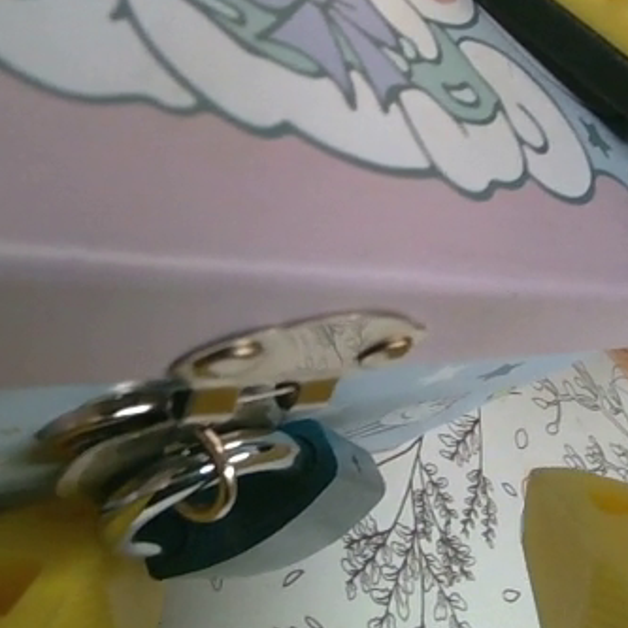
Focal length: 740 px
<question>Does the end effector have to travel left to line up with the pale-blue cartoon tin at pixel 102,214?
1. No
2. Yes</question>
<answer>2.</answer>
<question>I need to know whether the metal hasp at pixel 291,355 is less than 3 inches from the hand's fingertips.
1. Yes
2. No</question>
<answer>1.</answer>
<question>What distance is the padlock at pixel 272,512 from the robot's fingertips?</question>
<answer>1.6 centimeters</answer>
